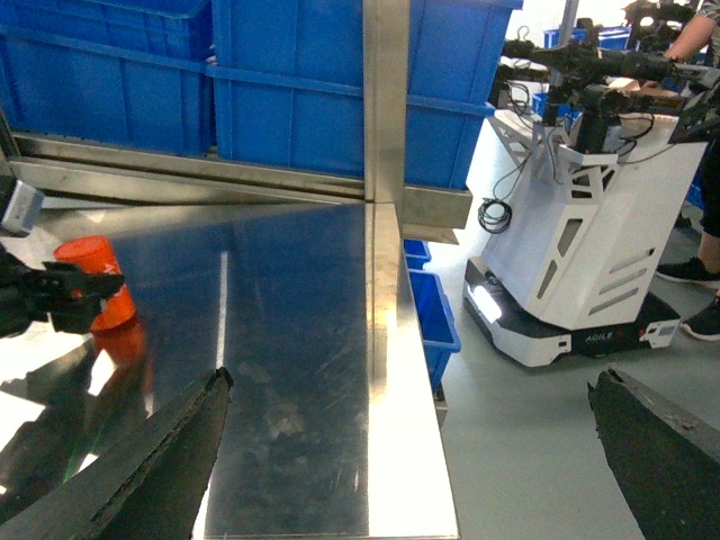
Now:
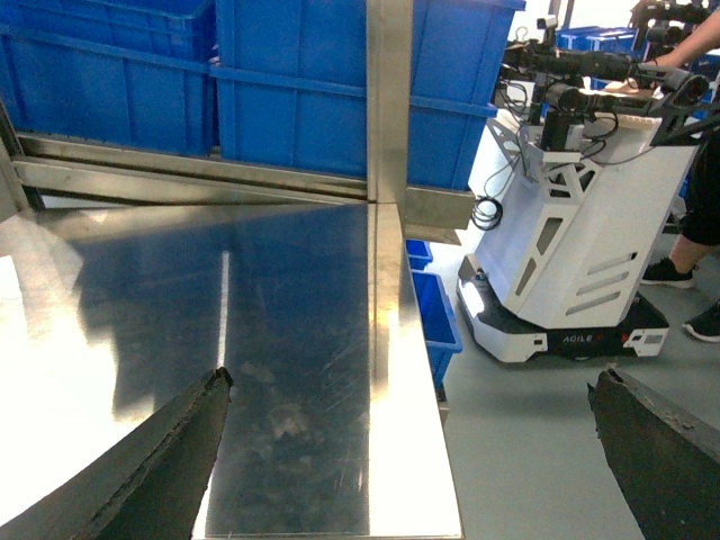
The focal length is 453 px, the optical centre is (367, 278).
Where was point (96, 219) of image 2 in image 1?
[93, 220]
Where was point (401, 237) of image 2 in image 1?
[398, 237]
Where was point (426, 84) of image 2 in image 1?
[424, 84]
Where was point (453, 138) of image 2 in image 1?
[451, 138]
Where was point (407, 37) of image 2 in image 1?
[404, 36]
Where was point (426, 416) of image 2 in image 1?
[423, 416]
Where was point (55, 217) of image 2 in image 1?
[52, 218]
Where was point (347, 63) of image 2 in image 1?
[344, 62]
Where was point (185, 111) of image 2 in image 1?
[182, 111]
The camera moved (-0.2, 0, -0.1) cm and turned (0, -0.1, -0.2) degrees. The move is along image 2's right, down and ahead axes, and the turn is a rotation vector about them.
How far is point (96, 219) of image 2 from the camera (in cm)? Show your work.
In image 1: (93, 220)
Lens distortion: small
With the camera's turn undone = (93, 220) rotated by (0, 0.1, 0.2) degrees = (94, 219)
Parallax in x = 94 − 96 = -2 px, too small to triangulate
Depth by eye ≈ 69.9 cm
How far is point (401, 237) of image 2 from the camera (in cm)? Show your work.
In image 1: (398, 237)
Lens distortion: small
With the camera's turn undone = (398, 237) rotated by (0, 0.1, 0.2) degrees = (399, 237)
Parallax in x = 399 − 401 = -2 px, too small to triangulate
Depth by eye ≈ 64.9 cm
